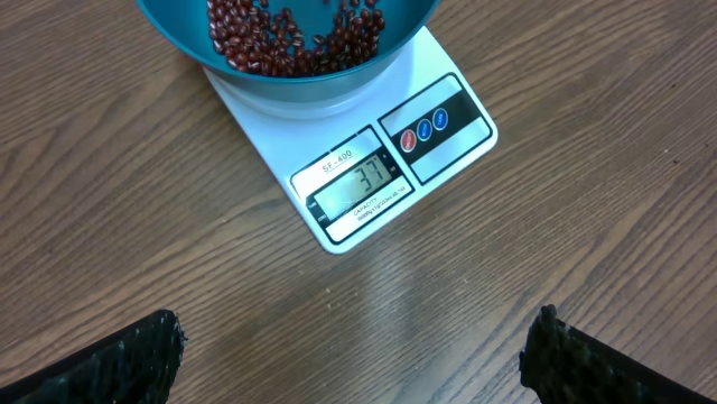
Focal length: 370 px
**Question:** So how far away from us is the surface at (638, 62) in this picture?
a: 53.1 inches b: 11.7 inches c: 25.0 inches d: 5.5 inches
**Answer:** b

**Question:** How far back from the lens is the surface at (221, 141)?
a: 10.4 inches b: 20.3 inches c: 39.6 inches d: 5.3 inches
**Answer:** a

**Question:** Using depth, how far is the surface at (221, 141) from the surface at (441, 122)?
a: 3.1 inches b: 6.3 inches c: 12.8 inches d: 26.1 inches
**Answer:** b

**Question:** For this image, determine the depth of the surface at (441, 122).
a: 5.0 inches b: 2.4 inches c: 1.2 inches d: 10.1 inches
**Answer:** d

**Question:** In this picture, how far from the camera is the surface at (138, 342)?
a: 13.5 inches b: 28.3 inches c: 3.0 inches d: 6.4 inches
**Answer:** c

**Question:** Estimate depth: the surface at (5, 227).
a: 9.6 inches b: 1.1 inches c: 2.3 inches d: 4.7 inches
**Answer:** a

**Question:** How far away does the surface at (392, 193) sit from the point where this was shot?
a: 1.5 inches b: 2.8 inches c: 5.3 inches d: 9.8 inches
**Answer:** d

